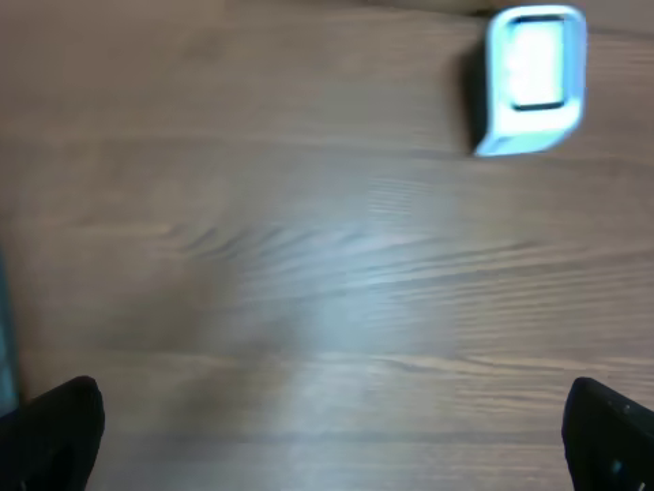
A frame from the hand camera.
the depth at the point at column 418, row 443? Round it. Tell me briefly.
Approximately 17in.

Checking: how far is the point at column 653, row 423 from my camera right now? Round it. Tell me briefly.
I'd estimate 3in.

Along the viewing direction, how far away is the point at column 538, row 142? Round it. Tell me briefly.
About 18in.

Tell me how far into the scene the point at column 64, row 156 sits, measured from the camera. Round it. Tell me briefly.
It's 17in away.

distance from camera to the point at column 262, row 214? Round it. Tell me briefly.
Close to 17in.

What's the z-distance of the point at column 7, row 131 from the camera? Round it. Tell me briefly.
Maybe 16in.

